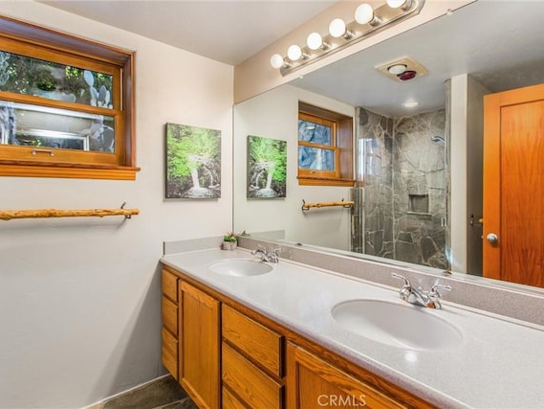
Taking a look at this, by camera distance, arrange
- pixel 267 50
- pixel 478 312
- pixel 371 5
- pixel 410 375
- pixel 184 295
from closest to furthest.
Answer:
pixel 410 375
pixel 478 312
pixel 371 5
pixel 184 295
pixel 267 50

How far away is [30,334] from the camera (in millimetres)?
1553

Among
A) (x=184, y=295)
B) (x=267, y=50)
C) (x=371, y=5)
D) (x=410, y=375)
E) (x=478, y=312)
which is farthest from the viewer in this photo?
(x=267, y=50)

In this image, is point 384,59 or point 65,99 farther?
point 65,99

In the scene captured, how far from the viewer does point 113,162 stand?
72.4 inches

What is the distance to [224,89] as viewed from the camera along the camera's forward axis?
2.21 meters

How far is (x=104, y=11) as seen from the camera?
1.60 m

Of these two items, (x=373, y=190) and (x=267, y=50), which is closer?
(x=373, y=190)

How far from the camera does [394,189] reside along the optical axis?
143 cm

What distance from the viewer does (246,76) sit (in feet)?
7.05

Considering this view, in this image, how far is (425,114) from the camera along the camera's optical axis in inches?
50.1

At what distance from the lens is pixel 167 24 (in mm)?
1703

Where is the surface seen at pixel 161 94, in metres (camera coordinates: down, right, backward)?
(-0.73, -0.74, -1.92)

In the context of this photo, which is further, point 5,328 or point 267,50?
point 267,50

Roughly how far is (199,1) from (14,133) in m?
1.20

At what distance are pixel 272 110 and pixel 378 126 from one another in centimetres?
83

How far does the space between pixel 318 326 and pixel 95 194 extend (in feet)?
4.88

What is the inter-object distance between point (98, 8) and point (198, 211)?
1.29 metres

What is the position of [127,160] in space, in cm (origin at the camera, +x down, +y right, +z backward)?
(-28, -92, -185)

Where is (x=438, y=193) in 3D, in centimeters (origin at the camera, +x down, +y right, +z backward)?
(-5, 74, -124)

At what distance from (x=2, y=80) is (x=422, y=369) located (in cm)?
223

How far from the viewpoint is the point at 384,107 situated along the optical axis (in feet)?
4.87

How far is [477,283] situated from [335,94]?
1.21 m
